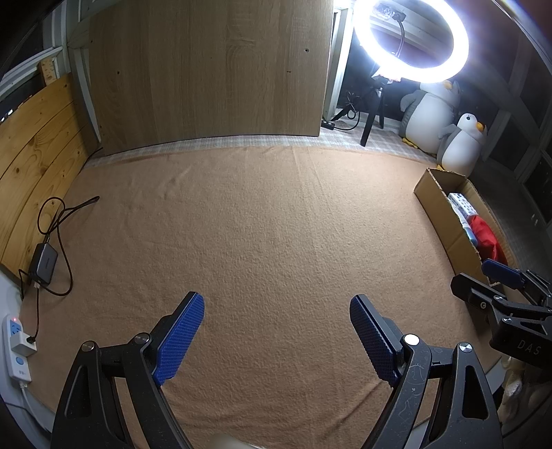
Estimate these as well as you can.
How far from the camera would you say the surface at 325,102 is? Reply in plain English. The photo places the surface at 325,102 at a depth of 0.486 m.
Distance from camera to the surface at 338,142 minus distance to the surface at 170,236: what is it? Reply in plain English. The surface at 338,142 sits deeper in the scene than the surface at 170,236, by 0.179 m.
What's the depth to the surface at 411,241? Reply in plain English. The surface at 411,241 has a depth from the camera of 0.301 m.
